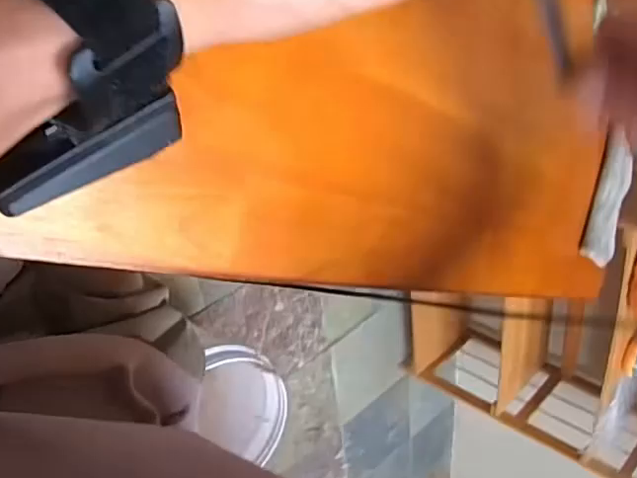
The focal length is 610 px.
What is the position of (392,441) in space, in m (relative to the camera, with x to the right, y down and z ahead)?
(0.267, 0.652, 1.910)

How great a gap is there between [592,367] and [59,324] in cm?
156.0

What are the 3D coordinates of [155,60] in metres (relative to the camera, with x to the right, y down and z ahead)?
(-0.042, -0.047, 0.151)

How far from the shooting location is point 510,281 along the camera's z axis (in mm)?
503

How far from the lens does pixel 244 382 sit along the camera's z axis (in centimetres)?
105.9

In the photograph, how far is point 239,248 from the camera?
0.291m

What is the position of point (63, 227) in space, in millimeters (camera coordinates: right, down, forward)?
(-98, -4, 221)

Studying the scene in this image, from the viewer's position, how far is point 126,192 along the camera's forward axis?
236mm

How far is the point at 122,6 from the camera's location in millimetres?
136

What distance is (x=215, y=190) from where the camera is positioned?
0.880 ft

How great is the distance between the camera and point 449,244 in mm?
418

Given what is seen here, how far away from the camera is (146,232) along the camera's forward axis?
24.9 cm

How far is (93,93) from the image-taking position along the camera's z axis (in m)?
0.142

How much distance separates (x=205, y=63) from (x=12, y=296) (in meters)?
0.228
